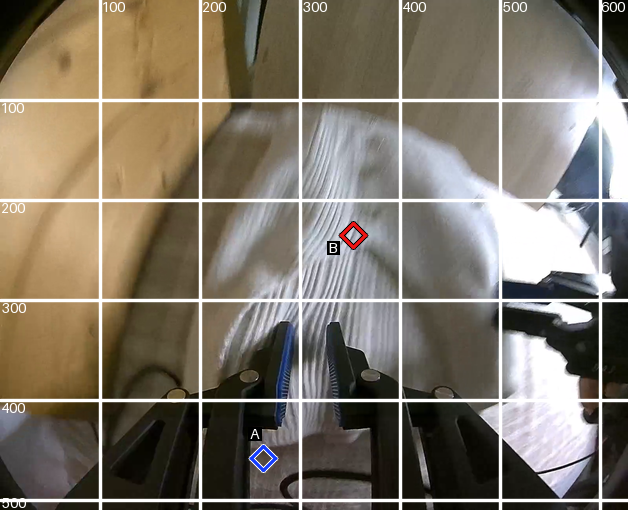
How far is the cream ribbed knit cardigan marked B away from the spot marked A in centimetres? 14.6 cm.
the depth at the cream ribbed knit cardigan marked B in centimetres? 13.7 cm.
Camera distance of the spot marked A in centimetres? 10.7 cm.
